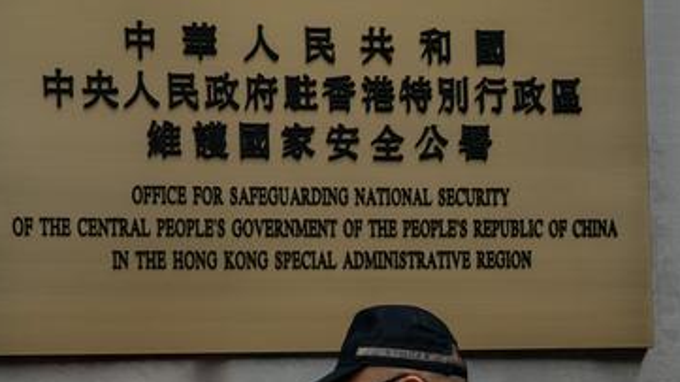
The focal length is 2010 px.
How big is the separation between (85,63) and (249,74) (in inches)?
18.5

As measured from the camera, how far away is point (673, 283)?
6.10 meters

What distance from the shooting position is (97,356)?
5.75 m

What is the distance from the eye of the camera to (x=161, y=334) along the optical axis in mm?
5761

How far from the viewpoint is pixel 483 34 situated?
19.8ft

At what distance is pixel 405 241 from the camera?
590 cm

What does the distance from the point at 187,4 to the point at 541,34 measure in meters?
1.08

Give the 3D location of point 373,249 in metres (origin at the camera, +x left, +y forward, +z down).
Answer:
(-0.10, 5.88, 0.17)

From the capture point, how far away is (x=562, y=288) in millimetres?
5990

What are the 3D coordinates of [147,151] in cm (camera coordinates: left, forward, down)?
(55, 579, -11)

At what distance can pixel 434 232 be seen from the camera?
5.92 meters

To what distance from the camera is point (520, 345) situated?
5.97m

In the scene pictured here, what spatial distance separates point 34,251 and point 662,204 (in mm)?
1896

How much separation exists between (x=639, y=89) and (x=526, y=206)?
523mm

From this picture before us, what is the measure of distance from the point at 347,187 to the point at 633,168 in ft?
2.96

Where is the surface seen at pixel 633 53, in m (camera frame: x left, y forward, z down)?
(-0.90, 6.13, -0.42)

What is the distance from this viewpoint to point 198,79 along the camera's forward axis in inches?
229

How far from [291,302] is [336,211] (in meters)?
0.30
